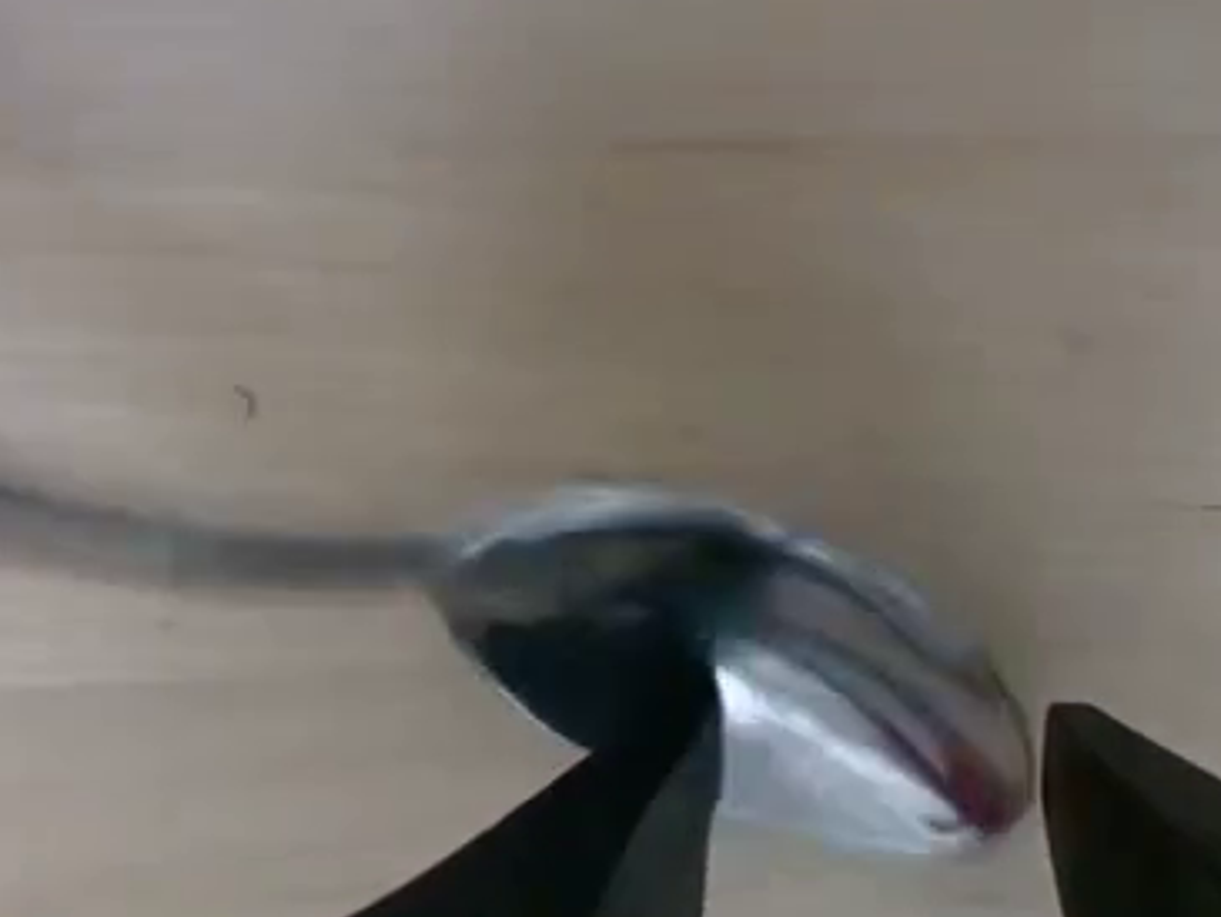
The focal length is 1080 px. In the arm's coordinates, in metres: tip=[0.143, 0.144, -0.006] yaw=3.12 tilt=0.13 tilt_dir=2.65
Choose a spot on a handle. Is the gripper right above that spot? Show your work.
Handle: at (5, 510)
Spot straight below the gripper: (877, 734)
Error right in the image ≈ -0.081 m
Error up in the image ≈ 0.025 m
Image right, in the arm's axes = (cos(yaw), sin(yaw)) = (cos(3.12), sin(3.12)) = (-1.000, 0.022)
Image up, in the arm's axes = (-sin(yaw), cos(yaw)) = (-0.022, -1.000)
Move = error right × image right + error up × image up = -0.081 × (-1.000, 0.022) + 0.025 × (-0.022, -1.000) = (0.080, -0.027) m
Target = tip + move = (0.143, 0.144) + (0.080, -0.027) = (0.223, 0.117) m
Distance to move = √(0.080² + (-0.027)²) = 0.084 m
Lined up (within 0.02 m)? 0.084 ≥ 0.02, so no
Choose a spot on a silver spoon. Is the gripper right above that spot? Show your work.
Silver spoon: at (707, 650)
Spot straight below the gripper: (877, 734)
Error right in the image ≈ -0.017 m
Error up in the image ≈ 0.011 m
Image right, in the arm's axes = (cos(yaw), sin(yaw)) = (cos(3.12), sin(3.12)) = (-1.000, 0.022)
Image up, in the arm's axes = (-sin(yaw), cos(yaw)) = (-0.022, -1.000)
Move = error right × image right + error up × image up = -0.017 × (-1.000, 0.022) + 0.011 × (-0.022, -1.000) = (0.017, -0.011) m
Target = tip + move = (0.143, 0.144) + (0.017, -0.011) = (0.160, 0.133) m
Distance to move = √(0.017² + (-0.011)²) = 0.02025 m
Lined up (within 0.02 m)? 0.02025 ≥ 0.02, so no
